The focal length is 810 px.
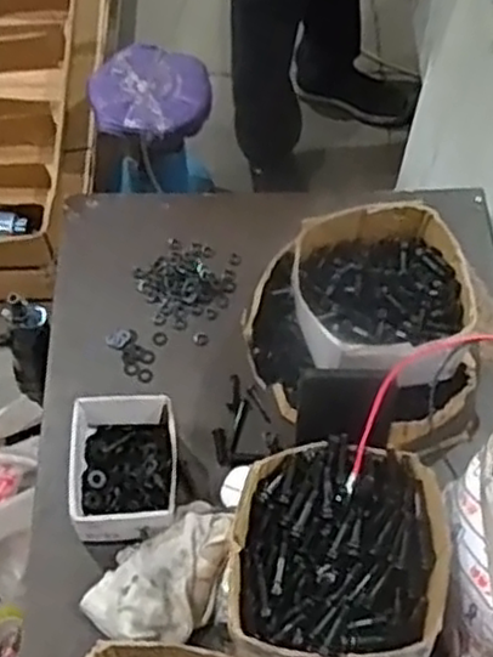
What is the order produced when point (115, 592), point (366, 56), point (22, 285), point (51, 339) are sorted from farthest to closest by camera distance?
point (366, 56) → point (22, 285) → point (51, 339) → point (115, 592)

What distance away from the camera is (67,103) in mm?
1726

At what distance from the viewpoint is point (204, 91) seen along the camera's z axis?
1605 mm

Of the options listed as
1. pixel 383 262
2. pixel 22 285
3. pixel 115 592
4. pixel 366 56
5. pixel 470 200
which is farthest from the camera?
pixel 366 56

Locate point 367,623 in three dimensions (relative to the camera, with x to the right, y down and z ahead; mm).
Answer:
(85, 207, 557)

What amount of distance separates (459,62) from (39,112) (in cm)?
84.5

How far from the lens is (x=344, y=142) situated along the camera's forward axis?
1864mm

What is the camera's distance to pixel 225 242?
0.923 metres

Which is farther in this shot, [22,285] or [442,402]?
[22,285]

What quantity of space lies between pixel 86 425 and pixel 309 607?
11.32 inches

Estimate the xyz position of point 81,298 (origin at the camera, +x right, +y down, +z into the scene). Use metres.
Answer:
(-0.174, -0.031, 0.870)

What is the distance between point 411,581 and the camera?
1.896 ft

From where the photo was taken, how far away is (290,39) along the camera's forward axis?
1.612m

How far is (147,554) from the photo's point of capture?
0.679 meters

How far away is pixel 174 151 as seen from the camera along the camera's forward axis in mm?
1666

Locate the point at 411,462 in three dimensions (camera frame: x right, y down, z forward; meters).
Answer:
(0.123, 0.100, 0.602)

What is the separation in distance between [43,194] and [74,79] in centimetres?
30.1

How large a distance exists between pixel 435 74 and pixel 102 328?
77.5cm

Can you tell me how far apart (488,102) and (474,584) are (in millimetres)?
709

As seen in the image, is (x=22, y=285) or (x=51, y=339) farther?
(x=22, y=285)

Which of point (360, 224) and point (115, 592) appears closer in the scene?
point (115, 592)

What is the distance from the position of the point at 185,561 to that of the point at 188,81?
1.147 m

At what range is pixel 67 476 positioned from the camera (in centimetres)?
70.6
